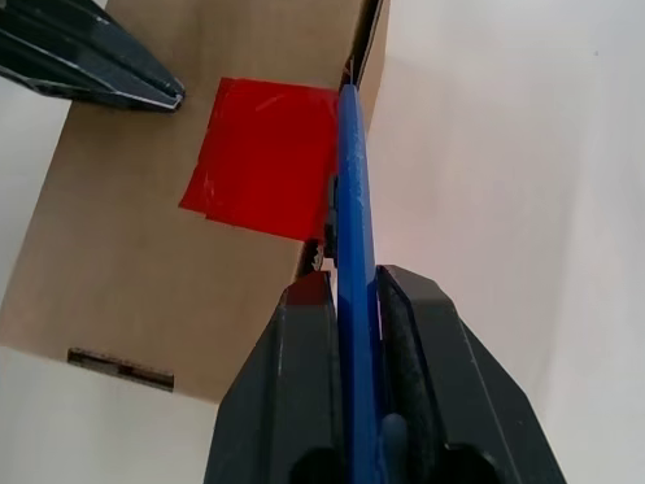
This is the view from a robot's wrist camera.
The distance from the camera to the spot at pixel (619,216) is 19.3cm.
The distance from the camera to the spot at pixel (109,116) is 14.4cm.
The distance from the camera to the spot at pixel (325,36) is 13.9cm.
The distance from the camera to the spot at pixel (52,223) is 13.8cm.
